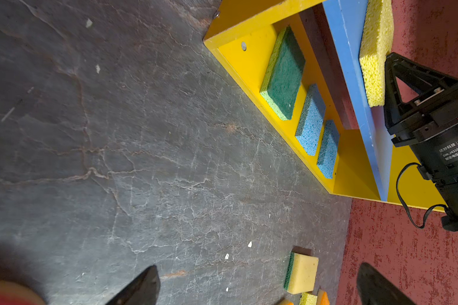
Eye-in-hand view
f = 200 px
> To back away from the pale yellow sponge at (379, 22), should the gripper move toward the right or left side of the image? Format: JSON
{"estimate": "left"}
> If you cropped rows off the top of the photo one at a time, which of the green sponge at (283, 76) or the blue sponge at (308, 130) would disappear first? Format: JSON
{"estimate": "the green sponge"}
> If I put my fingers on the left side of the pale yellow sponge at (379, 22), from the camera's view, are they between the pale yellow sponge at (379, 22) and the blue sponge at (308, 130)? Format: JSON
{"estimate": "yes"}
> Would the pale yellow sponge at (379, 22) need a longer hook than the green sponge at (283, 76) to pull it in to the camera? Format: JSON
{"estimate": "no"}
> Which wording, closer to or farther from, turns 'the green sponge at (283, 76) is ___ the lens than the pale yellow sponge at (379, 22)' into an incorrect statement? Format: JSON
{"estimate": "closer to"}
> A curtain is lowered over the photo from its top edge. Which of the pale yellow sponge at (379, 22) or the green sponge at (283, 76) gets covered first? Format: JSON
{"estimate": "the pale yellow sponge"}
